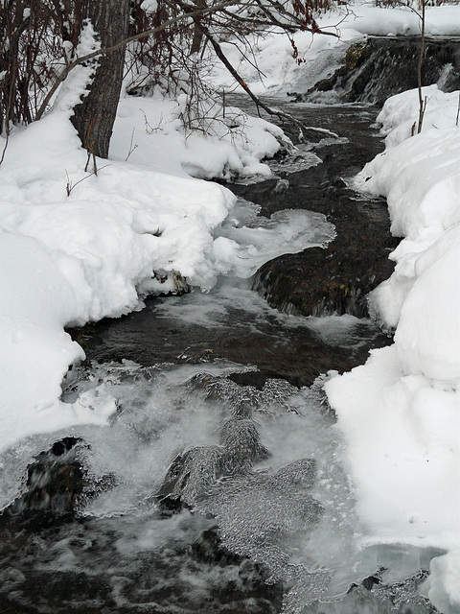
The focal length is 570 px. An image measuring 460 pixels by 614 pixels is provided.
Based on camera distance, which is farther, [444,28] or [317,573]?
[444,28]

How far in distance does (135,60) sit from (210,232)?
390 centimetres

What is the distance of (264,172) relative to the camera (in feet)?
24.3

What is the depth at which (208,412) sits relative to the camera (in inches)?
130

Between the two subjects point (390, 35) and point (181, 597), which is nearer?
point (181, 597)

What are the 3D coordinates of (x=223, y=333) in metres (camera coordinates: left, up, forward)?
(0.05, -0.19, 4.17)

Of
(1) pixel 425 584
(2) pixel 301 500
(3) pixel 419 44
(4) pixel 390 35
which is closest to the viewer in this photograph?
(1) pixel 425 584

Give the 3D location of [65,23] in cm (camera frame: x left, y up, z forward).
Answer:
(156, 268, 538)

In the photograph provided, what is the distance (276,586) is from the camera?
7.75 ft

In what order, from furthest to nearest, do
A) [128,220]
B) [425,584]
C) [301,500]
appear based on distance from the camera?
1. [128,220]
2. [301,500]
3. [425,584]

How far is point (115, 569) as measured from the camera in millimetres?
2482

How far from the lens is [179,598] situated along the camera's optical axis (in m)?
2.35

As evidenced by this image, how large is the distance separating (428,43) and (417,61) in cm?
51

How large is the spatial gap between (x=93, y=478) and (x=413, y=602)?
5.17 ft

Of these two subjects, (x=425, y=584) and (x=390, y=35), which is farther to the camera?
(x=390, y=35)

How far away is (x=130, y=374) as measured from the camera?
3602mm

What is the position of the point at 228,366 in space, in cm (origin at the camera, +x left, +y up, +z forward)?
(1, -39, 372)

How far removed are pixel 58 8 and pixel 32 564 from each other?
4923mm

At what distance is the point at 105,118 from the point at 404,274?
11.0 feet

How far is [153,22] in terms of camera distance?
6977mm

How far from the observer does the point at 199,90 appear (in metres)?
8.71

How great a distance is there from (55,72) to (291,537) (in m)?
5.57

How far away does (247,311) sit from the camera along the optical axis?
453 cm
